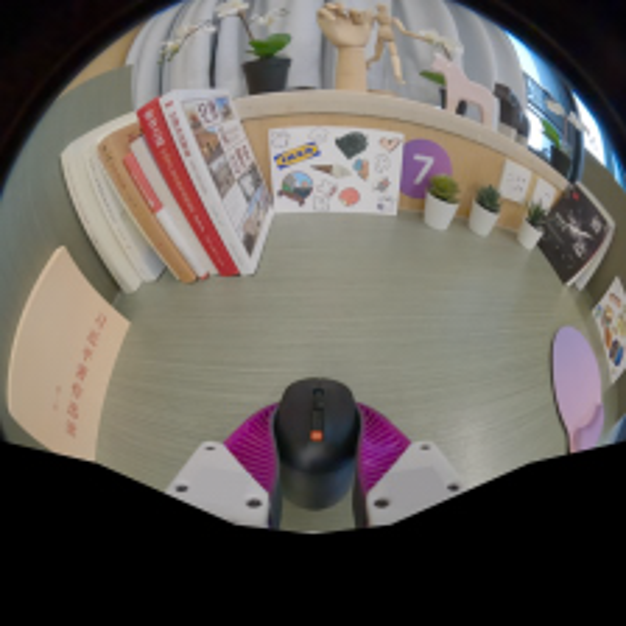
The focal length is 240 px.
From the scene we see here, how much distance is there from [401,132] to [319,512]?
1.585ft

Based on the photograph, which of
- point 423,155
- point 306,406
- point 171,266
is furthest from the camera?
point 423,155

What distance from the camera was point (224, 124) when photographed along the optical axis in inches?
8.85

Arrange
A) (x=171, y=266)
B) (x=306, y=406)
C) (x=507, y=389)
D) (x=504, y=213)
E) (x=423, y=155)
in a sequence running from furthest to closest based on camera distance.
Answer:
(x=504, y=213) → (x=423, y=155) → (x=171, y=266) → (x=507, y=389) → (x=306, y=406)

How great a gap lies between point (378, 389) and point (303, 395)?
10.5 centimetres

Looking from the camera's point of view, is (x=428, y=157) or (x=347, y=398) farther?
(x=428, y=157)

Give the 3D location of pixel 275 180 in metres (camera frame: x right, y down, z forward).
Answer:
(-0.062, -0.212, 0.350)

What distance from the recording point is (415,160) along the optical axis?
0.323 m

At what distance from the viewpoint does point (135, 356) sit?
0.229 m

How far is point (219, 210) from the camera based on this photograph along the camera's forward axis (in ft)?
0.734

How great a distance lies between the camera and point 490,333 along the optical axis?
0.781 feet

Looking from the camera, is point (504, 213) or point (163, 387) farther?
point (504, 213)

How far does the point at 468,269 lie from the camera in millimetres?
307

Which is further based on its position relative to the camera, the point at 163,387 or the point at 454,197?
the point at 454,197

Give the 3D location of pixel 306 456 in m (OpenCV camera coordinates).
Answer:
(-0.003, 0.067, 0.100)

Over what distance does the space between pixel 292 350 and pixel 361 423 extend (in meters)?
0.128

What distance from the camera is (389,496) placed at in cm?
6.3

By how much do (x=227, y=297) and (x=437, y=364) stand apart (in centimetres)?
24.5

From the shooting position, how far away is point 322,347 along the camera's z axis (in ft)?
0.777

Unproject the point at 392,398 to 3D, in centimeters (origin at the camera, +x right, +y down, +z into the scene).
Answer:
(7.1, 7.7, 20.3)

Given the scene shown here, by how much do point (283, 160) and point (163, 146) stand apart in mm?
212

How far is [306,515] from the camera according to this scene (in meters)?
0.141

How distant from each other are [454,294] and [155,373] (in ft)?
1.202
